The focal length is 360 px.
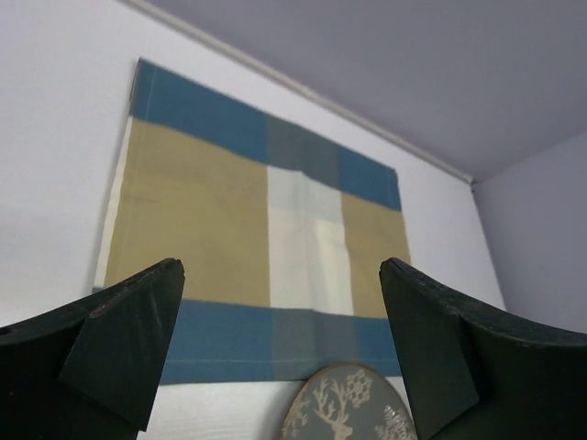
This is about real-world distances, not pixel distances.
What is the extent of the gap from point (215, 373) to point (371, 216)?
35.5 centimetres

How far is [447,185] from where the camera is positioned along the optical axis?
812mm

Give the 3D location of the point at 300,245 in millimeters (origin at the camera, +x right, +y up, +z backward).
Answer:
(6, -26, -476)

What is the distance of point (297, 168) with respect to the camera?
0.532 m

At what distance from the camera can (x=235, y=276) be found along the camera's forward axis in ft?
1.322

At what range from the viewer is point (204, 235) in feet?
1.308

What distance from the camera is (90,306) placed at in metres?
0.093

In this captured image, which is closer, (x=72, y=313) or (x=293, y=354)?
(x=72, y=313)

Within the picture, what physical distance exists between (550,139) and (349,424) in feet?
2.484

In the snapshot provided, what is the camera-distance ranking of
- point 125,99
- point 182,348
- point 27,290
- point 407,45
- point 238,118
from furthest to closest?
1. point 407,45
2. point 238,118
3. point 125,99
4. point 182,348
5. point 27,290

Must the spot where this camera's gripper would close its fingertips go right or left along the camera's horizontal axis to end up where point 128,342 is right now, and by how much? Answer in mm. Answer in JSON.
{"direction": "left", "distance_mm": 42}

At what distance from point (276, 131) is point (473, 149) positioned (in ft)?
1.704

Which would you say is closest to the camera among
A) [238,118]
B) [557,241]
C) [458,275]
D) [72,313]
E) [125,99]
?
[72,313]

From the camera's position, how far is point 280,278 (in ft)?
1.436

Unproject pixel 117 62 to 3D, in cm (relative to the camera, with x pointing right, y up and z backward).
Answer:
(-21.2, 19.3, -42.2)

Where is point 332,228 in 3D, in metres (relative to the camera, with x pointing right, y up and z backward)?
(0.053, -0.005, -0.525)

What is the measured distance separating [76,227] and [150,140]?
0.131 meters

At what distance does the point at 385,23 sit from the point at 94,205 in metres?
0.478

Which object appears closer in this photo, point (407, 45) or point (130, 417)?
point (130, 417)

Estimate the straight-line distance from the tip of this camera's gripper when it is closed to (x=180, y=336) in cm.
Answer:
23.8

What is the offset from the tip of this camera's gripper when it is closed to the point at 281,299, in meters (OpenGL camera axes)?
(-0.012, -0.072, -0.277)

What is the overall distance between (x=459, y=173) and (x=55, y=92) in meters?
0.825

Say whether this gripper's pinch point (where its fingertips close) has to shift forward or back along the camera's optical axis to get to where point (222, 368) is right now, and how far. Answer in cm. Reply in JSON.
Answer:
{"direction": "forward", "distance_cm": 20.5}

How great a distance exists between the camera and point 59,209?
0.322m

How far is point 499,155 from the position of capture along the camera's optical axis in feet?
2.753

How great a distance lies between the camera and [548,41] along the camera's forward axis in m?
0.567

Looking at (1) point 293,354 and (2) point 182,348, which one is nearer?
(2) point 182,348
